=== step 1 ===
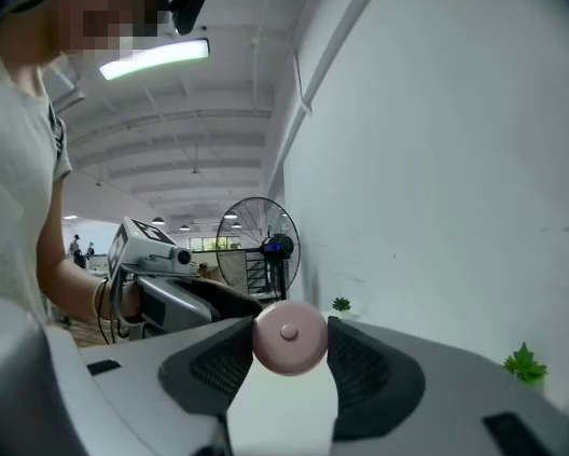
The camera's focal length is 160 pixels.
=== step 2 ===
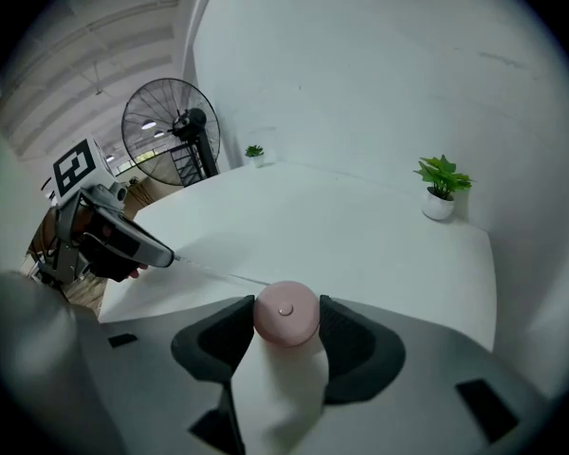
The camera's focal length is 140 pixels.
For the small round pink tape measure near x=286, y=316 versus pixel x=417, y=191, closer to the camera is the small round pink tape measure near x=286, y=316.
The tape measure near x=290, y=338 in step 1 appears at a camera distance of 3.9 inches.
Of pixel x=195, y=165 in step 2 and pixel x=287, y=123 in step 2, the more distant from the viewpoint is pixel x=195, y=165 in step 2.
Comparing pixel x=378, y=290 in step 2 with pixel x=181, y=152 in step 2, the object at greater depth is pixel x=181, y=152 in step 2.
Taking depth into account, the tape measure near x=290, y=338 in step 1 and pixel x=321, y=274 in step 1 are 37.9 inches apart.
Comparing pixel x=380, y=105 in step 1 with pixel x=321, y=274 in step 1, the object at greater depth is pixel x=321, y=274 in step 1.
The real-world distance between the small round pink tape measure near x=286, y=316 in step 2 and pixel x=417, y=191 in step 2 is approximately 13.1 inches.
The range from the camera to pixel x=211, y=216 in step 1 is 191.4 inches.
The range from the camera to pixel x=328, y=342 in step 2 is 3.4 inches.
